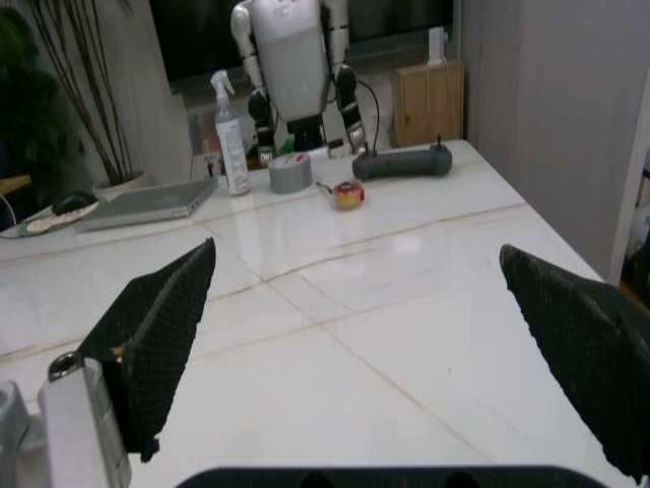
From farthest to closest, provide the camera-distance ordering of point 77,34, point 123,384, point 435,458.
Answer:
point 77,34 → point 435,458 → point 123,384

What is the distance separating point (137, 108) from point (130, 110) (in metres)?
0.064

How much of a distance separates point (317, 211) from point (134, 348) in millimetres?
597

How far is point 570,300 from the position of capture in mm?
86

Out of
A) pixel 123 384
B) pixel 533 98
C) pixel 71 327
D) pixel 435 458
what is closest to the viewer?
pixel 123 384

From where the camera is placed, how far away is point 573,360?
3.39 inches

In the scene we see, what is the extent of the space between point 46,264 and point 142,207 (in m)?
0.208

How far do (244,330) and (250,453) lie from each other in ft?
0.474

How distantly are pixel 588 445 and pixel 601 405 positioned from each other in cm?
22.6

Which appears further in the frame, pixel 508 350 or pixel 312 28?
pixel 312 28

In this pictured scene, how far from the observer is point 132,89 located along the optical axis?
8.366ft

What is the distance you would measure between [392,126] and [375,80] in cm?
27.2

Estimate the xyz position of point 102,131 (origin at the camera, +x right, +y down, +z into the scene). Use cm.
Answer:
(-169.8, -65.8, 252.1)

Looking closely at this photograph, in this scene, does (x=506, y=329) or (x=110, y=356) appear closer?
(x=110, y=356)

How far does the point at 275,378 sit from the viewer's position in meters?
0.343

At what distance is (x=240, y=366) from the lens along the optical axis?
365mm

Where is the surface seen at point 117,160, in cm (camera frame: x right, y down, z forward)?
(-159.3, -49.7, 254.6)

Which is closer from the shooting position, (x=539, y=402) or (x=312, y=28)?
(x=539, y=402)

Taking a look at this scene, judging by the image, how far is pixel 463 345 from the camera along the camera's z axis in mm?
336

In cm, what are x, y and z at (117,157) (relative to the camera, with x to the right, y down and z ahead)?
(-162.5, -52.5, 259.6)

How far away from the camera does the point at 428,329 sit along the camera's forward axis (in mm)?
360

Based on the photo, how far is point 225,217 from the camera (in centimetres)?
71.8

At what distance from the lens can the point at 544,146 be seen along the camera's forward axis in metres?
0.864
